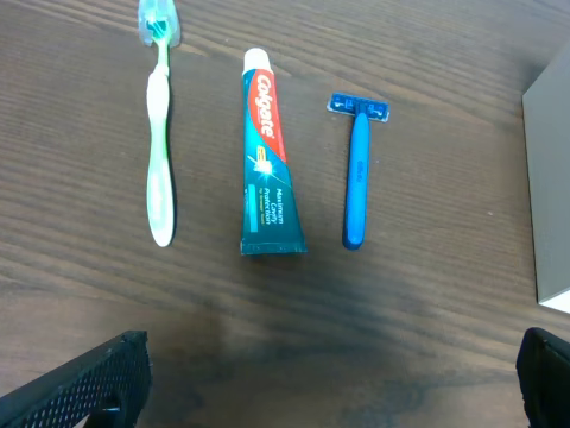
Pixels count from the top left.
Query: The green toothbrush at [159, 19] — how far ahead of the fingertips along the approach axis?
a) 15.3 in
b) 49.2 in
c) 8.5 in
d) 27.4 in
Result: c) 8.5 in
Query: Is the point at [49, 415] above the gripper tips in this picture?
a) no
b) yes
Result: a) no
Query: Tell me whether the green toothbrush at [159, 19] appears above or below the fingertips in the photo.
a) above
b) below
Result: a) above
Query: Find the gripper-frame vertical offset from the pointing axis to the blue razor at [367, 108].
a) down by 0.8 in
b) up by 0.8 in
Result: b) up by 0.8 in
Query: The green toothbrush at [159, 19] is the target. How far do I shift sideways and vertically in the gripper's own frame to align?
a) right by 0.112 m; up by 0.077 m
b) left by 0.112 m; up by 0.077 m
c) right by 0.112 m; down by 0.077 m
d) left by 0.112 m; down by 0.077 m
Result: b) left by 0.112 m; up by 0.077 m
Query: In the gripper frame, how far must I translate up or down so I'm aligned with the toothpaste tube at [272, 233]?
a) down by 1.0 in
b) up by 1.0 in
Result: a) down by 1.0 in
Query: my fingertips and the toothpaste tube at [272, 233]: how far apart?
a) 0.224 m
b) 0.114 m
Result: b) 0.114 m
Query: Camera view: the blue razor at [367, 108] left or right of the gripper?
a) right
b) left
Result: a) right
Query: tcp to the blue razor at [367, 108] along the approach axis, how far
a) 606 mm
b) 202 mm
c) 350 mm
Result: b) 202 mm
